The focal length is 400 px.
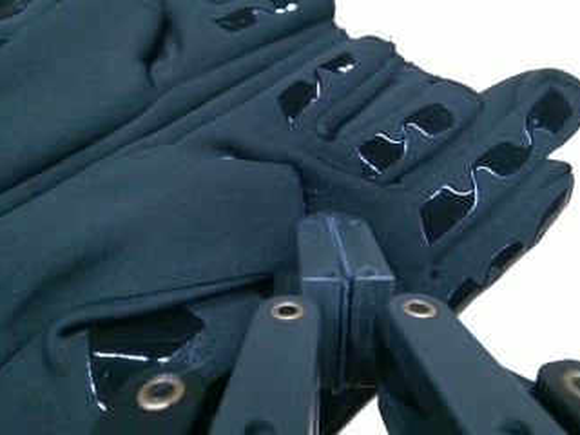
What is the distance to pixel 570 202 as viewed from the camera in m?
0.132

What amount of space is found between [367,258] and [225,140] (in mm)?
66

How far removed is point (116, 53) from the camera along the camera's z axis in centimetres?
14.3

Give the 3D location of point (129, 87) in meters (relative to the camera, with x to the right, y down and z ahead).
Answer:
(-0.055, -0.045, 0.136)

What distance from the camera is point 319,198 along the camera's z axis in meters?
0.115

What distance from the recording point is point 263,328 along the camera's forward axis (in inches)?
2.50

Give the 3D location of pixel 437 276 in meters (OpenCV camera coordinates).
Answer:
(0.038, 0.015, 0.100)

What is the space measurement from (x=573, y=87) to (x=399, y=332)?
0.455 ft

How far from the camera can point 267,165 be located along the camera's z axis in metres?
0.118

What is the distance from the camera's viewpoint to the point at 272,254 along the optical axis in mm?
104

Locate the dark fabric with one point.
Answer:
(138,182)

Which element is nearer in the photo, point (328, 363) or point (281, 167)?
point (328, 363)

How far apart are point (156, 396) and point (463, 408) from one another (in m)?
0.040

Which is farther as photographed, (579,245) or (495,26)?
(495,26)

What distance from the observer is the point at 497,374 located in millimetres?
53

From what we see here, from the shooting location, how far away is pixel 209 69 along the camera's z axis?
149 mm

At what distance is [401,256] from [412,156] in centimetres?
3.2

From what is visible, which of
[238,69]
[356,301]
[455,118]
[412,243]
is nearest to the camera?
[356,301]
